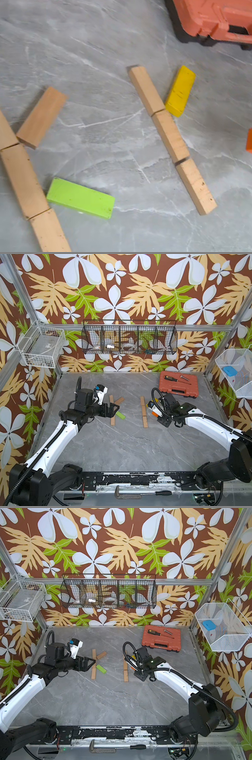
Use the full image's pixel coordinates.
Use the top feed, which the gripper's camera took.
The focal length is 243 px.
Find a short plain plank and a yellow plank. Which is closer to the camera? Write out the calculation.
Short plain plank: at (42, 117), depth ≈ 29.1 cm
Yellow plank: at (180, 90), depth ≈ 40.6 cm
Comparison: 29.1 < 40.6
Answer: short plain plank
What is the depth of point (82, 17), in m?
0.390
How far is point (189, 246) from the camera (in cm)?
32.8
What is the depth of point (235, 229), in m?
0.370
